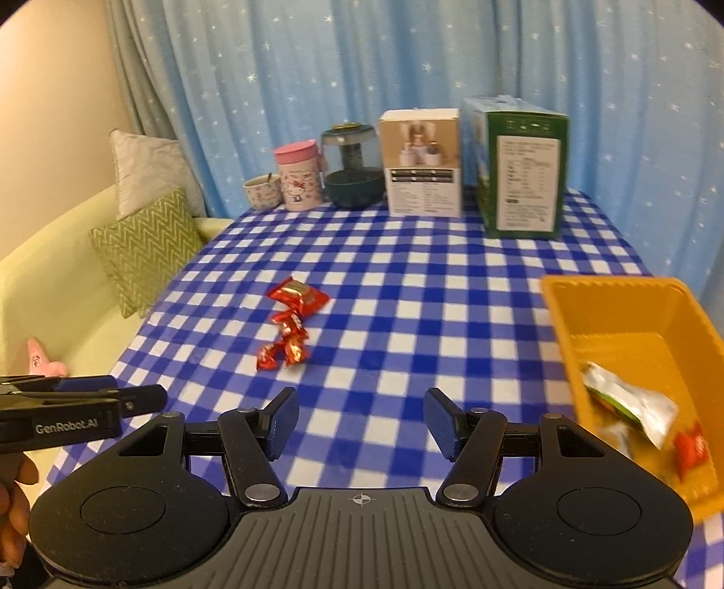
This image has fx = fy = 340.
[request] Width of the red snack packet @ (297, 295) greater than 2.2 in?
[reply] nope
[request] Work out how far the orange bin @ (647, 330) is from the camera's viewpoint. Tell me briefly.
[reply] The orange bin @ (647, 330) lies at roughly 11.8 in from the camera.
